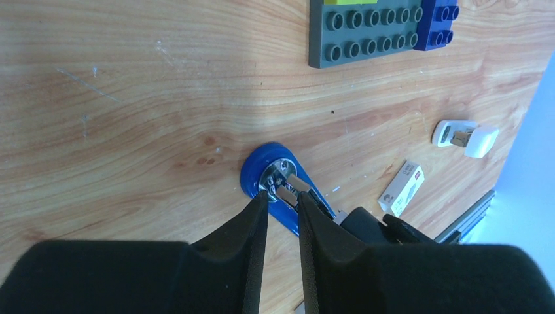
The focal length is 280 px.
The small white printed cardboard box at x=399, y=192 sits 17.5 centimetres from the gripper's fingertips.
